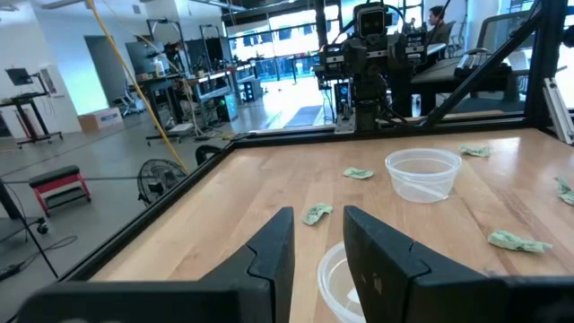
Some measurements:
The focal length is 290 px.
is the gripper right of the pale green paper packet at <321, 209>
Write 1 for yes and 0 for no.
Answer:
0
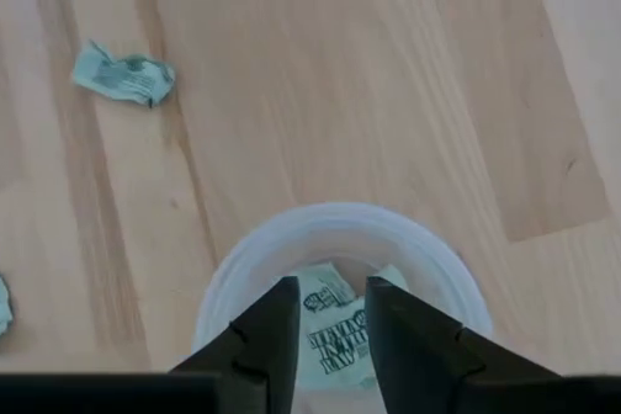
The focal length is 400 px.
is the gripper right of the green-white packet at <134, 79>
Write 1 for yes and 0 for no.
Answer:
1
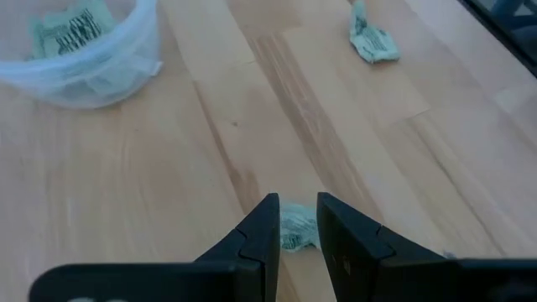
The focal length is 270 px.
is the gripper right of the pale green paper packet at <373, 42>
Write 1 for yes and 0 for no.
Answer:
0
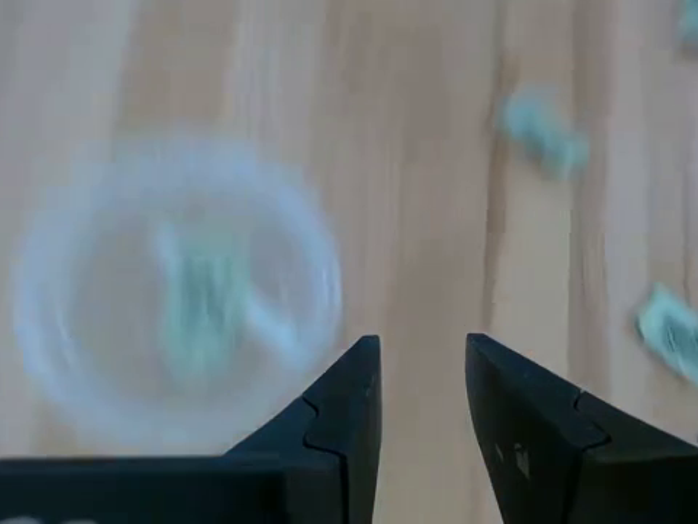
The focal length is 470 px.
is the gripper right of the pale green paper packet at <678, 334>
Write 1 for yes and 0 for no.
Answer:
0
